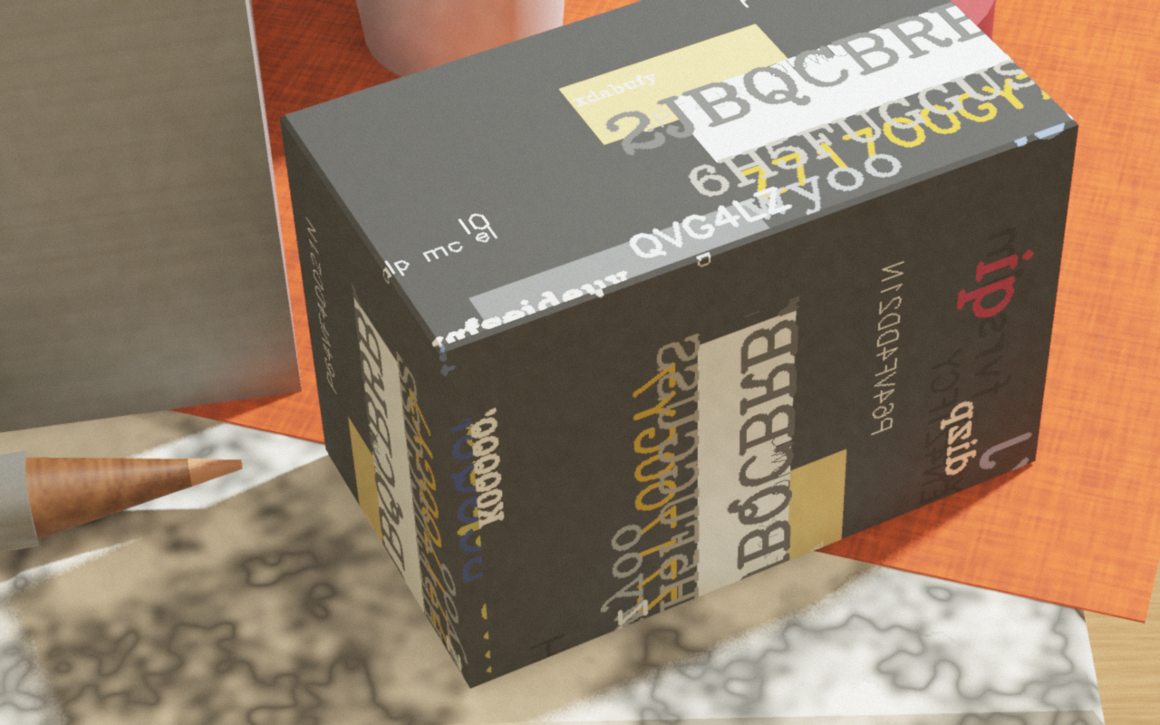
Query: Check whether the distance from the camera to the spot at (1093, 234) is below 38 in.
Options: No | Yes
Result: Yes
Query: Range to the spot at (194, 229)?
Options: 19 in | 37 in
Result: 19 in
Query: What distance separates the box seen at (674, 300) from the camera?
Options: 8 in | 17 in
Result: 17 in
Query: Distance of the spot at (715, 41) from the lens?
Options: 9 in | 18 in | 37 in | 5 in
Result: 18 in
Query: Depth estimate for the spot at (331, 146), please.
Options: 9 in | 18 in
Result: 18 in
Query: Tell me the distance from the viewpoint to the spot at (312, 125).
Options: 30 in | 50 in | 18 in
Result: 18 in
